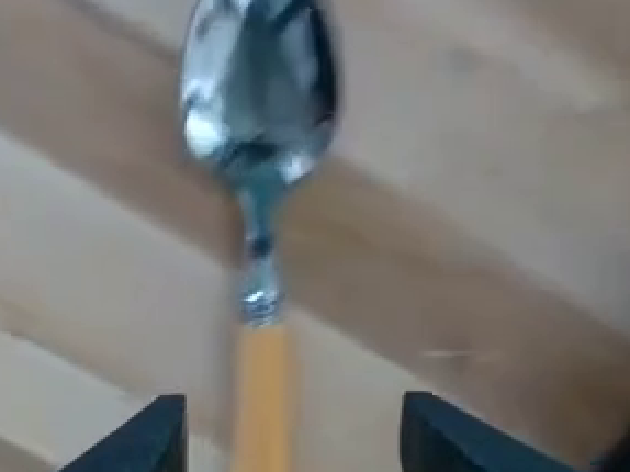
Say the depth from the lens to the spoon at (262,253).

The spoon at (262,253) has a depth from the camera of 20.7 cm.

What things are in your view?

A spoon, a wooden surface and dark gripper fingers.

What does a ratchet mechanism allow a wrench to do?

Turn a fastener in one direction without repositioning.

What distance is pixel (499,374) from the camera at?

The camera sees pixel (499,374) at a depth of 22.5 cm.

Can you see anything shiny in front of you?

Yes, something shiny is visible.

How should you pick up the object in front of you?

Close your fingers gently around the orange-yellow handle, rather than the slippery, curved metal end.

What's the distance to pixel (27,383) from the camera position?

The camera's distance to pixel (27,383) comes out to 21.6 cm.

